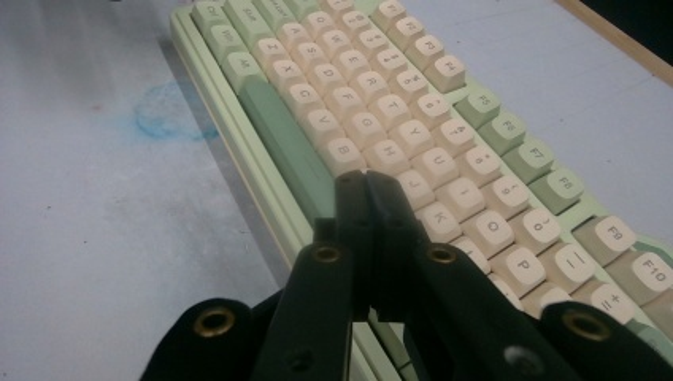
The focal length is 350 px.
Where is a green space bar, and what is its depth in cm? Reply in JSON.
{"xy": [305, 172], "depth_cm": 14.5}
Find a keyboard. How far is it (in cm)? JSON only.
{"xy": [340, 92], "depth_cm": 17.4}
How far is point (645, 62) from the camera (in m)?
0.359
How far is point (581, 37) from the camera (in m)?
0.327
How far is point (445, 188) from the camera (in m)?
0.154
